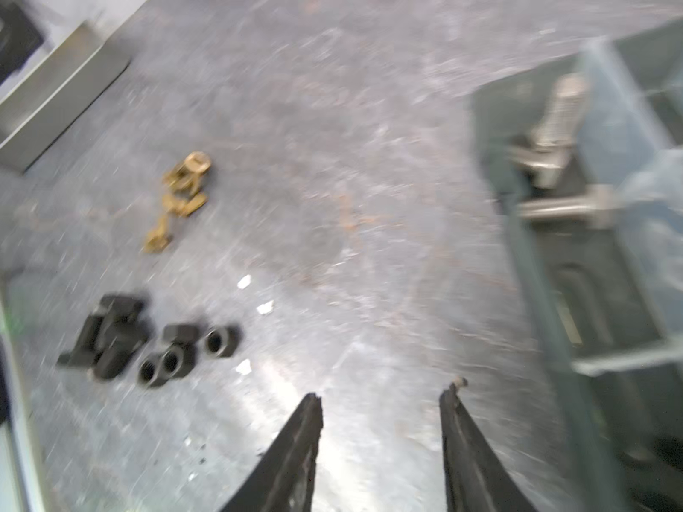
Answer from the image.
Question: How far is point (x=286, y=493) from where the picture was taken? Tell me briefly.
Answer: Estimated at 0.066 m.

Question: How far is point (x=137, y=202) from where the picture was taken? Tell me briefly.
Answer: Estimated at 0.319 m.

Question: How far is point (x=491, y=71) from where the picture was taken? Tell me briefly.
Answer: Estimated at 0.218 m.

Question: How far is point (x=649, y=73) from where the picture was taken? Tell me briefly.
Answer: Estimated at 0.158 m.

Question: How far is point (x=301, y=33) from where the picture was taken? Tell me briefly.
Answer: Estimated at 0.312 m.

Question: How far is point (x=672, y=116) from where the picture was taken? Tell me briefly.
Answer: Estimated at 0.161 m.

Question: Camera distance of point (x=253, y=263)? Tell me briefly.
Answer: Roughly 0.244 m from the viewpoint.

